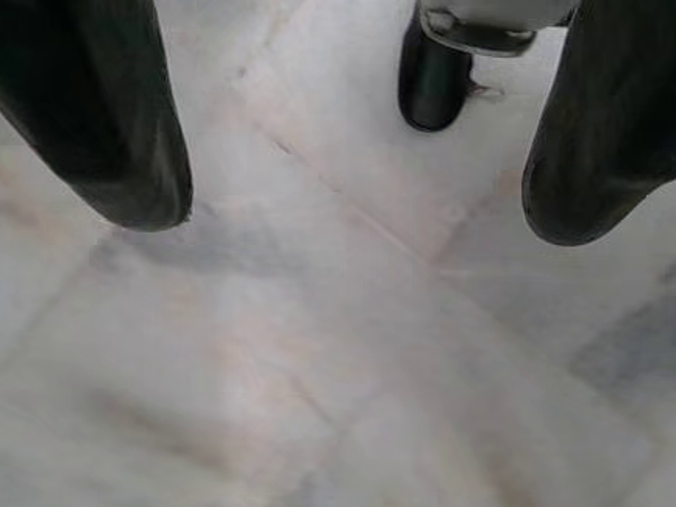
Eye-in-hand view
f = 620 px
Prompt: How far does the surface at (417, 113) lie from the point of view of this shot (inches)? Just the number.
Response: 24

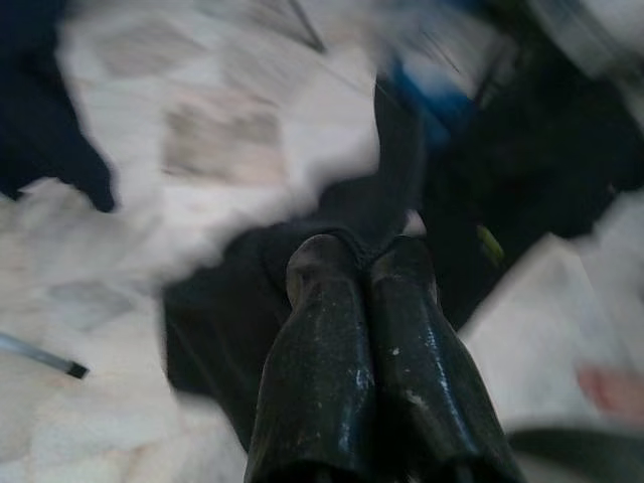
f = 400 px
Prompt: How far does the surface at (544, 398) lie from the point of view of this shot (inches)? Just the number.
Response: 32

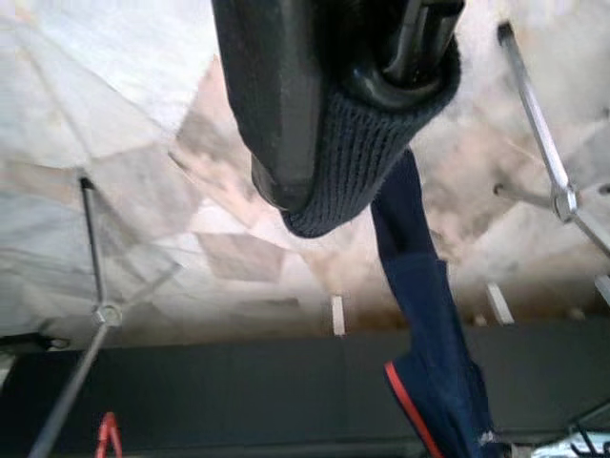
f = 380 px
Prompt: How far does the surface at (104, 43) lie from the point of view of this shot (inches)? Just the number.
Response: 30

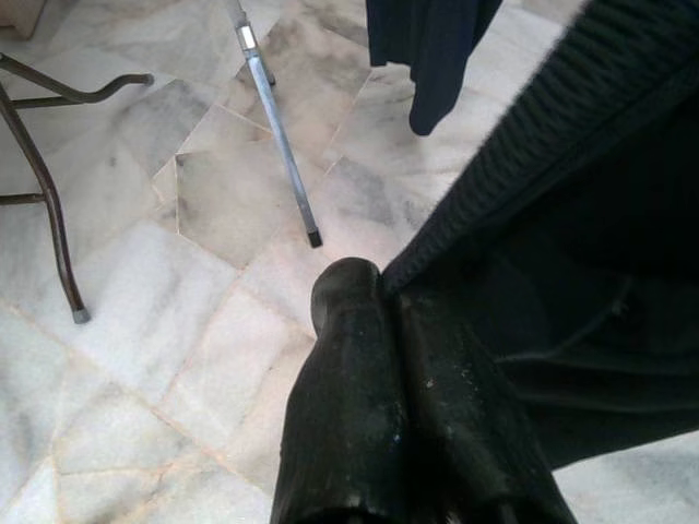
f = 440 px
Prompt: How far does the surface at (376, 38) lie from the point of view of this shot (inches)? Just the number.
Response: 30

